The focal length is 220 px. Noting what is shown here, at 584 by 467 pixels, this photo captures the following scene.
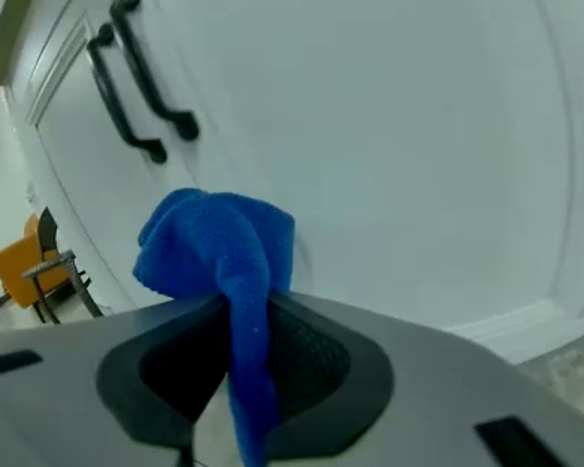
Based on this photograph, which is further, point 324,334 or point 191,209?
point 191,209

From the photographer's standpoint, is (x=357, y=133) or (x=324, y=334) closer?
(x=324, y=334)

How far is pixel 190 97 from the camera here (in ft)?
0.379

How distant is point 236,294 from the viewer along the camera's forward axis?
9.8 cm

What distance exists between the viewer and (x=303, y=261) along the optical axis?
17.0 cm

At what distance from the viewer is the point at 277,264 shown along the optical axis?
113 mm

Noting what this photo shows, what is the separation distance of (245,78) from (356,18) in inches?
2.69

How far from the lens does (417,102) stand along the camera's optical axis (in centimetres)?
9.7

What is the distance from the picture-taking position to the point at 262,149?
0.128 metres

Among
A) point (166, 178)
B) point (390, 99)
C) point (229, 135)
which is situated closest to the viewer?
point (390, 99)

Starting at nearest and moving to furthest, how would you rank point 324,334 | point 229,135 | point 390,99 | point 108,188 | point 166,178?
point 324,334, point 390,99, point 229,135, point 166,178, point 108,188

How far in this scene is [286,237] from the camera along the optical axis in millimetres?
116

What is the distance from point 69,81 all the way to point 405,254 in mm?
333

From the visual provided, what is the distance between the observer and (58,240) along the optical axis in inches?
24.17

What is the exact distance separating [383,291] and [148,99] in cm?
20.6

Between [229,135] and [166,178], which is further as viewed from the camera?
[166,178]

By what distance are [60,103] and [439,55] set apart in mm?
335

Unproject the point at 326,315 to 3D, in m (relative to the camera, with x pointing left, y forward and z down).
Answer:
(-0.013, 0.085, 0.031)

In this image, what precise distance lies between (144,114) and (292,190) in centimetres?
12.3

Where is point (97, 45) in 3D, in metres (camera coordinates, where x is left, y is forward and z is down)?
(0.139, 0.087, -0.130)

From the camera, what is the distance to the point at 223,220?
10.3 centimetres

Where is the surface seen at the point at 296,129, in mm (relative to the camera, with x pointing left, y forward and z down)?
(-4, 118, -58)

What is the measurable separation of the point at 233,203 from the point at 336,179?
62 mm
